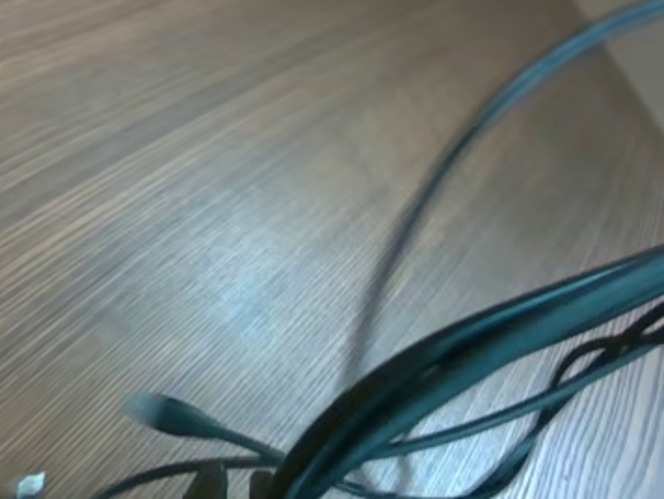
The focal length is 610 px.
For this image, determine the depth of pixel <516, 488>. (Unit: mm) No need to be exact. Number only.
384
Tell me the distance from the viewpoint to pixel <477, 172>. (Unit: mm) No need to be exact. Number only.
501
Of pixel <23, 330> and pixel <592, 114>, which sits deeper in the scene?
pixel <592, 114>
depth of pixel <19, 218>
(Unit: mm) No need to be exact. Number only.
234
How far is pixel <23, 330> located from pixel <592, 114>? (Unit: mm) No need to be exact. Number only.
663
Which of these two is further from the camera: pixel <590, 470>, pixel <328, 261>?
pixel <590, 470>
